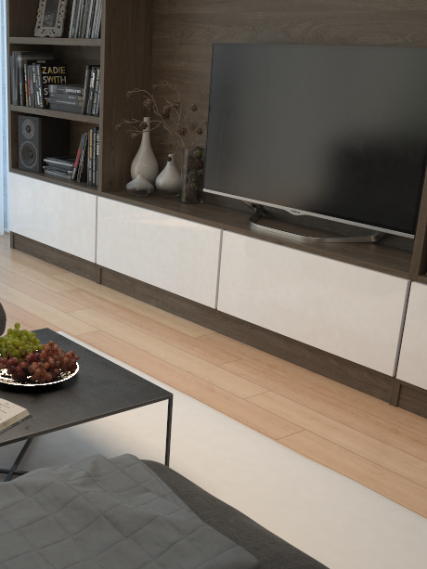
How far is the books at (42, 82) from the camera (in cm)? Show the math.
Edge pixels: (46, 62), (46, 107)
Actual span: about 27.3 cm
Apparent span = 107 - 62 = 45 px
Focal length: about 820 px
Depth = focal length * actual span / apparent span = 820 * 27.3 / 45 = 497.5 cm
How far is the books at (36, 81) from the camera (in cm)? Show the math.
Edge pixels: (33, 60), (35, 107)
Actual span: about 28.5 cm
Apparent span = sqrt((35 - 33)^2 + (107 - 60)^2) = 47 px
Depth = focal length * actual span / apparent span = 820 * 28.5 / 47 = 497.2 cm
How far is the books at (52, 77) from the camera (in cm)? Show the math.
Edge pixels: (47, 60), (47, 107)
Actual span: about 27.9 cm
Apparent span = 107 - 60 = 47 px
Depth = focal length * actual span / apparent span = 820 * 27.9 / 47 = 486.8 cm
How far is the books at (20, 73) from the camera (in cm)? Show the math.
Edge pixels: (20, 51), (20, 104)
Actual span: about 33.0 cm
Apparent span = 104 - 51 = 53 px
Depth = focal length * actual span / apparent span = 820 * 33.0 / 53 = 510.6 cm
